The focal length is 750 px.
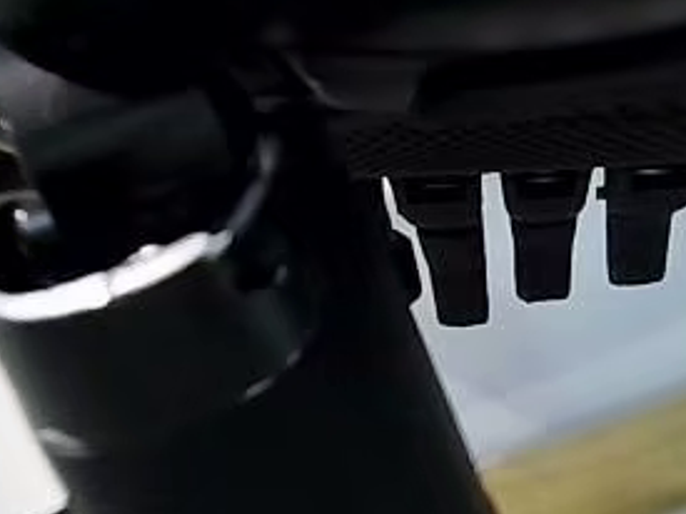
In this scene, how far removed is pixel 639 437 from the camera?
36.5 centimetres

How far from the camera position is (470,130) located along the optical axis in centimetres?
7.1

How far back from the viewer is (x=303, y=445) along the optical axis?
62mm

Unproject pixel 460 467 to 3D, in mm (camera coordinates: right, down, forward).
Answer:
(12, 21, 73)

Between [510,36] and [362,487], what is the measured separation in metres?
0.039

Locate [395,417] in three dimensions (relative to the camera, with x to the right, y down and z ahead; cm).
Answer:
(0.5, 1.4, 6.7)

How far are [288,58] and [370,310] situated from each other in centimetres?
2.1

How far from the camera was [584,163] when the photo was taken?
79 mm

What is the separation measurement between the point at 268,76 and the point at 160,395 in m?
0.026

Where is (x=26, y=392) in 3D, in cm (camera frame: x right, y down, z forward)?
(-2.5, 1.1, 6.4)

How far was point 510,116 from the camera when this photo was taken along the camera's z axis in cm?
6.5

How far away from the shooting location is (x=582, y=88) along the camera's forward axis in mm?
61

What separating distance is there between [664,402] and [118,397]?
350 millimetres

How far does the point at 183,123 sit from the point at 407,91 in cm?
1.7

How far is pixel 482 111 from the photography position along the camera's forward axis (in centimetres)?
6.4

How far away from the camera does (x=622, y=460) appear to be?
0.334 m

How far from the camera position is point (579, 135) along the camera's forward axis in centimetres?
7.2
